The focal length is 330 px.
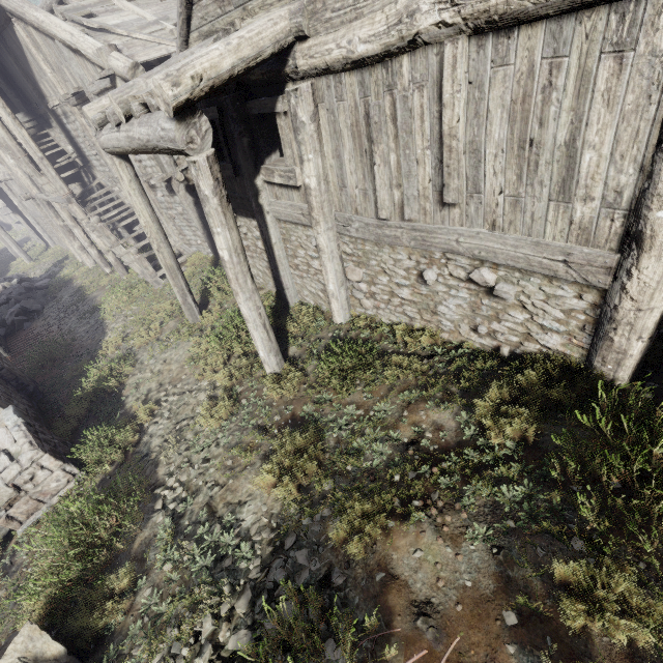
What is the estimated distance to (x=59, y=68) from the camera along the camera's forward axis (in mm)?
11594

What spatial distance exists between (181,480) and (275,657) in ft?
11.3

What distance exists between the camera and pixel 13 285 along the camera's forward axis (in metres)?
19.6

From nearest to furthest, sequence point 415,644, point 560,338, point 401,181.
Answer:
point 415,644 < point 560,338 < point 401,181

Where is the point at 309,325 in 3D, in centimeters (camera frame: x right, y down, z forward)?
(-55, -14, 816)

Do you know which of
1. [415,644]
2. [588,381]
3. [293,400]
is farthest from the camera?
[293,400]

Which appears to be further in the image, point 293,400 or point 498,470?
point 293,400

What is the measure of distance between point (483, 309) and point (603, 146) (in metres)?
2.43

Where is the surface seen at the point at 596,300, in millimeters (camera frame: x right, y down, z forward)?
(3096, -357, 3877)

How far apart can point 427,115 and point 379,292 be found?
3.18m

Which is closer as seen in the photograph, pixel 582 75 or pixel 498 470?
pixel 582 75

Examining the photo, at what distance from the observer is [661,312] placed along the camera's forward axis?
3.48 m

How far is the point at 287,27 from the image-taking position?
476 centimetres

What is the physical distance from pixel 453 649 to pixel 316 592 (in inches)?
56.4

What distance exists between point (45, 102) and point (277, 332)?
49.3 ft

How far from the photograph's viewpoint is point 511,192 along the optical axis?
3863 mm

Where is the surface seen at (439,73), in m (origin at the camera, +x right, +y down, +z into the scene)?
(1.22, -2.92, 3.75)

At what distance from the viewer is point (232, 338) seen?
8664mm

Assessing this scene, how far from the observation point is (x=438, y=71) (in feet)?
12.3

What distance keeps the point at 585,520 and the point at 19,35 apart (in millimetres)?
20083

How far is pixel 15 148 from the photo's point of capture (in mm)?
13461

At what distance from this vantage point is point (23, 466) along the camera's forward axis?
6.23 meters

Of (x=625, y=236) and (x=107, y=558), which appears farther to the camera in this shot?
(x=107, y=558)
